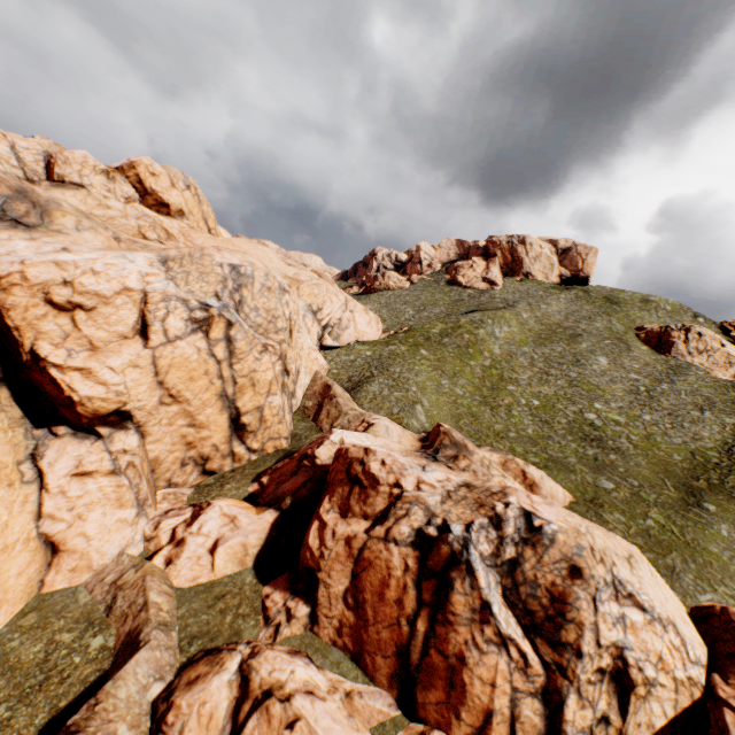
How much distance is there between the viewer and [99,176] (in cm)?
3703

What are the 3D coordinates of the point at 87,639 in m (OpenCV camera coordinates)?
(-11.21, 10.89, 14.73)

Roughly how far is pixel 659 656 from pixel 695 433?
33.9 meters

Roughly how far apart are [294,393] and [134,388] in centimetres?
1651

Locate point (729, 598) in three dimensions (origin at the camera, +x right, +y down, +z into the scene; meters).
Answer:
(19.70, 12.58, 19.98)

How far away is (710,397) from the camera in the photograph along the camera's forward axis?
4547 centimetres

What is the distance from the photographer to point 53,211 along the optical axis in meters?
26.1

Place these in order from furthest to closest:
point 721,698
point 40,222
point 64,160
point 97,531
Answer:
1. point 64,160
2. point 40,222
3. point 97,531
4. point 721,698

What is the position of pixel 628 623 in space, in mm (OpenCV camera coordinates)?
(9664, 9452, 13594)

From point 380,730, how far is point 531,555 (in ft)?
27.5

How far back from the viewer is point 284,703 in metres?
12.2

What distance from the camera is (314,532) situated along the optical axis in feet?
59.3

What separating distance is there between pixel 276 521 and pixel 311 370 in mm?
19667

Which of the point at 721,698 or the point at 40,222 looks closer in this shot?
the point at 721,698

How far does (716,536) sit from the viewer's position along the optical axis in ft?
80.3

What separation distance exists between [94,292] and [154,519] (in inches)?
499

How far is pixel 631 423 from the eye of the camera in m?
39.8

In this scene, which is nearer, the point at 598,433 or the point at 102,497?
the point at 102,497

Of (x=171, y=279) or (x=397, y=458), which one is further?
(x=171, y=279)

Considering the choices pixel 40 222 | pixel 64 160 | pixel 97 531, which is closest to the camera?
pixel 97 531

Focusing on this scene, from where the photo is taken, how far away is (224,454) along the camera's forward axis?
26.2 m

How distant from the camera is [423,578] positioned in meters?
15.2

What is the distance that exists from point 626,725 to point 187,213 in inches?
2130
